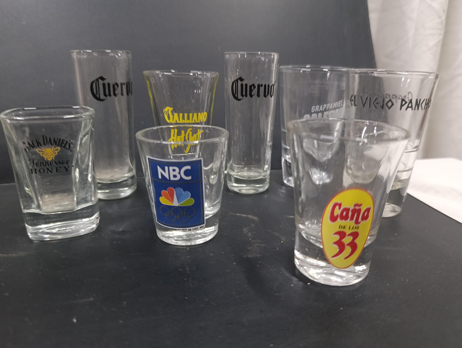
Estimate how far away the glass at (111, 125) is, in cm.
24.0
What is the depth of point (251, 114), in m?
0.234
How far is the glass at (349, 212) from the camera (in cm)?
15.4
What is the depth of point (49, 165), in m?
0.169
